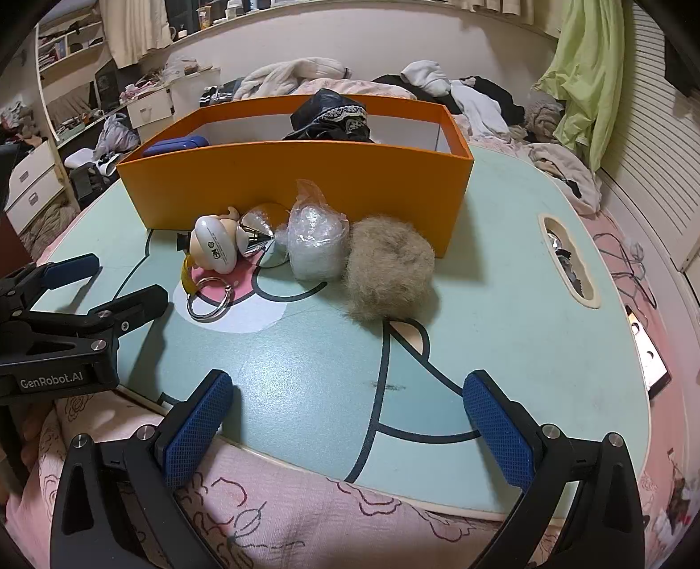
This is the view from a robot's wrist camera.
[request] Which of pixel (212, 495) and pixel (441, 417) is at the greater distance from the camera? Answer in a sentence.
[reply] That's pixel (441, 417).
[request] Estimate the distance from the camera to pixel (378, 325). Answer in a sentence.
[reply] Pixel (378, 325) sits about 132 millimetres away.
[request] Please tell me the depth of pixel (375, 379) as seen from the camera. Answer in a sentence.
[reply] That's 114 millimetres.
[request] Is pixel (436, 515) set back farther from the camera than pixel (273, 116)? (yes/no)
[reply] No.
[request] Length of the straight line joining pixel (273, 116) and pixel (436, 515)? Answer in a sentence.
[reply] That's roughly 301 millimetres.
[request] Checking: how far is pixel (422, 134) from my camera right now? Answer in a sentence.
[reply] Its depth is about 208 millimetres.
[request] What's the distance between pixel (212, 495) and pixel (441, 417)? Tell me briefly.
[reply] approx 93 millimetres
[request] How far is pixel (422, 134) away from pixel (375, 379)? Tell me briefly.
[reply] approx 202 millimetres
